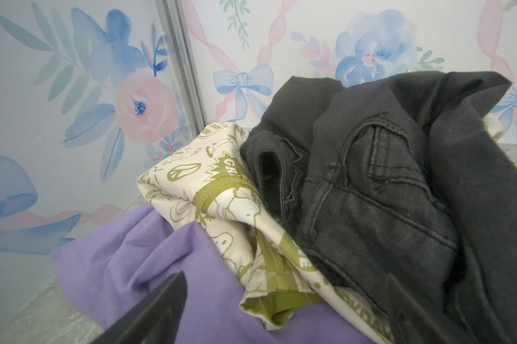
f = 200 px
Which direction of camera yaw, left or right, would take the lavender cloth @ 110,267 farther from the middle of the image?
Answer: right
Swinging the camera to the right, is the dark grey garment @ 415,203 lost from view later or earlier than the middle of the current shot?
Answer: later
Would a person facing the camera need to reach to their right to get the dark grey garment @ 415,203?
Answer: no
